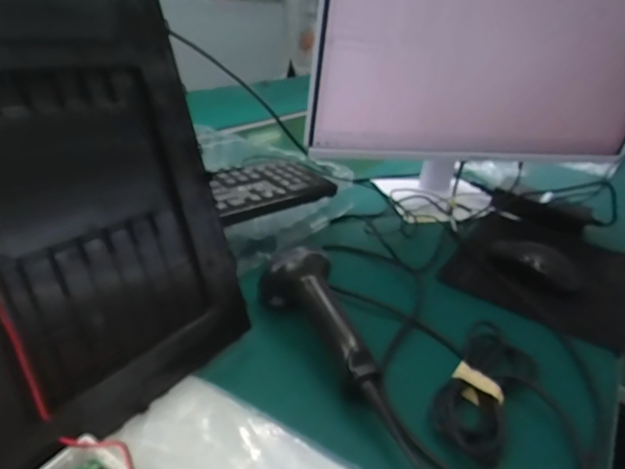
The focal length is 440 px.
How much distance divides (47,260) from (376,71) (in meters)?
0.51

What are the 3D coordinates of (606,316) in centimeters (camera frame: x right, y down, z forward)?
(32.4, 9.1, 48.1)

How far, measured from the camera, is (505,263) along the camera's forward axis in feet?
1.77

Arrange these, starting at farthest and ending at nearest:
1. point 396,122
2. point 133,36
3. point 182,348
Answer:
point 396,122
point 182,348
point 133,36

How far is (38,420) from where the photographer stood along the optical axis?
26.0 centimetres

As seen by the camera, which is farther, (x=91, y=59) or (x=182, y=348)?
(x=182, y=348)

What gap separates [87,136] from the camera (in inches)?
11.59

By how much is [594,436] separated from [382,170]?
55.3 centimetres

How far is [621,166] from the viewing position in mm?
769

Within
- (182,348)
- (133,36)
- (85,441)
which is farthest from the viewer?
(182,348)

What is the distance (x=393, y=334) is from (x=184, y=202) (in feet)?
0.80

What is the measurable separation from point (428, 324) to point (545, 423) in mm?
134

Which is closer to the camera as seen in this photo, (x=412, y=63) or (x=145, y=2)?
(x=145, y=2)

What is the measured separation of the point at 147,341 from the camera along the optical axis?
329 millimetres

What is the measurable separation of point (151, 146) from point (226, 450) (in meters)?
0.23

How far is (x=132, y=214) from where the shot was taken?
0.32 metres

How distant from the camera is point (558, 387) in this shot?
38.1 centimetres

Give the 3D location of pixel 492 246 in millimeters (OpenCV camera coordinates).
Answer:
(236, 16, 574)

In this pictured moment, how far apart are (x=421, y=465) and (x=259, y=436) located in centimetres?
11.9

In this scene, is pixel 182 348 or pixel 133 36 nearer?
pixel 133 36

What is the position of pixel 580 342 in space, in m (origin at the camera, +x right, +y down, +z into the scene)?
(0.276, 0.111, 0.450)

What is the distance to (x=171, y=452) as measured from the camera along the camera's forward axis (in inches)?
11.61

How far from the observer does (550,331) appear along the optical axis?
46.5 centimetres
